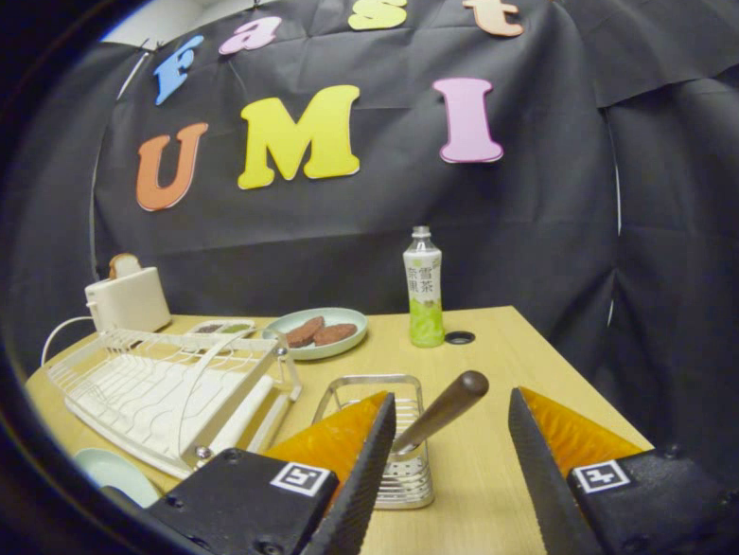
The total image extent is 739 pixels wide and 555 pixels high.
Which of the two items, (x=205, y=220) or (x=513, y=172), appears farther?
(x=205, y=220)

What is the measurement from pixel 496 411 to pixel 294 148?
0.800 m

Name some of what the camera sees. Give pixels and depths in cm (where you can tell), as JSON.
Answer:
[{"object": "table", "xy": [492, 505]}, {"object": "black booth wall", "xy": [520, 230], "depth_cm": 70.3}]

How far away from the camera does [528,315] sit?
73.6 centimetres

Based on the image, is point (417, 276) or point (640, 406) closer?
point (417, 276)

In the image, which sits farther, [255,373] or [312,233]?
[312,233]

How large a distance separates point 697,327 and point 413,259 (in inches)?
26.10

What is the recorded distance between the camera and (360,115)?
0.703m

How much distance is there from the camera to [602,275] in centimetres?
67.6

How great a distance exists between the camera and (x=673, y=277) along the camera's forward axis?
442mm

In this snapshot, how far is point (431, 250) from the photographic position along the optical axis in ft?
1.516

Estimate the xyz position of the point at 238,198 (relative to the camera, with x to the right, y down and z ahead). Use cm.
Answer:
(-38.1, -24.3, 77.3)

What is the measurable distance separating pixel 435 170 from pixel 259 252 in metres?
0.518

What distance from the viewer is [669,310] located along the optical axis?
0.456 meters

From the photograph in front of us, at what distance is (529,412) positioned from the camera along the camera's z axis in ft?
0.338

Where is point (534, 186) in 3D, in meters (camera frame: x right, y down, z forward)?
(0.415, -0.280, 0.677)

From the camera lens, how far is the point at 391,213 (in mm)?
737

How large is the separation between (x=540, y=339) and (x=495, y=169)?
0.511 m
